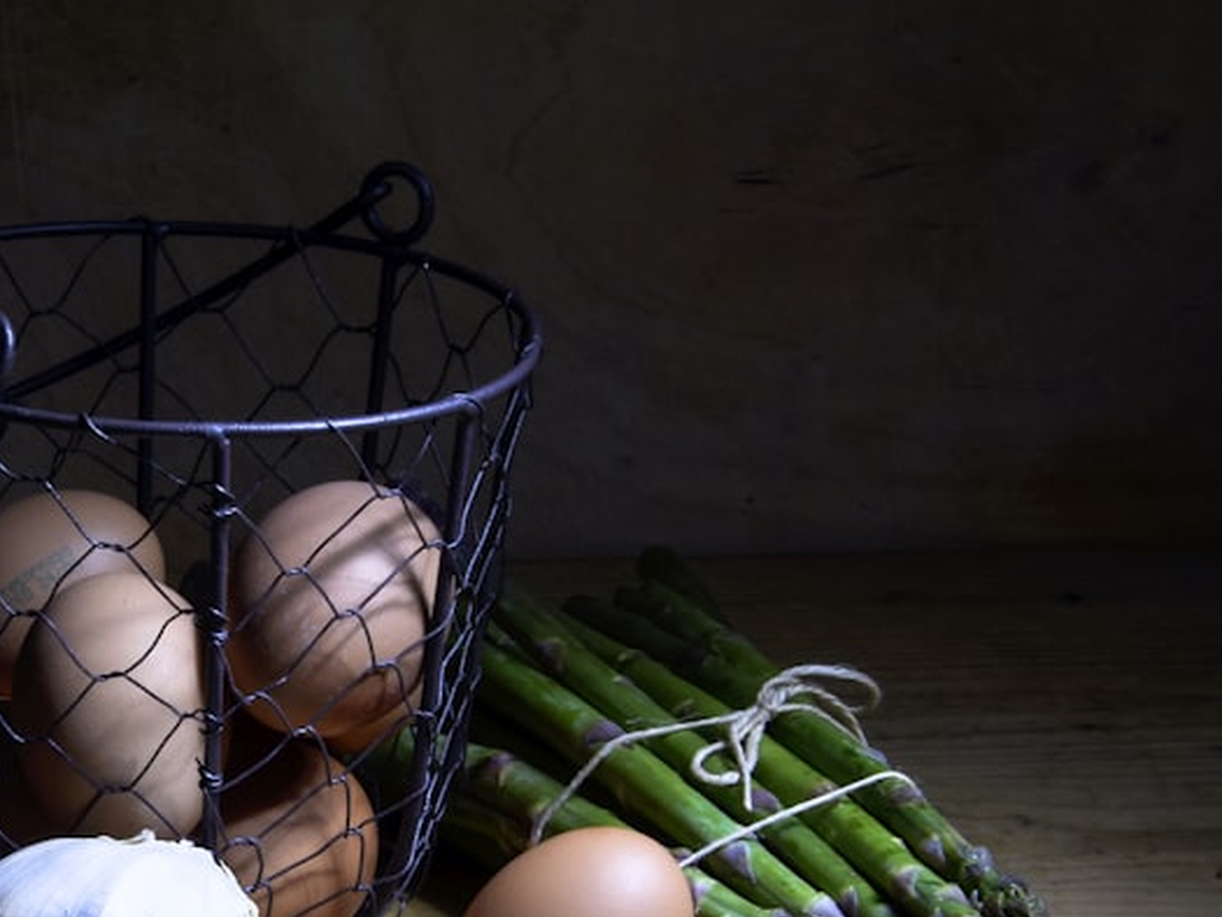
If you stretched a string from the asparagus spear at (783,839) straight to the knot of twine at (748,743), how long would it be, in cm? Round it.
~3 cm
What's your best estimate of how long the knot of twine is, in cm? Round it.
~8 cm
How far back from the lens is the knot of twine, in cm? Round it.
~77 cm
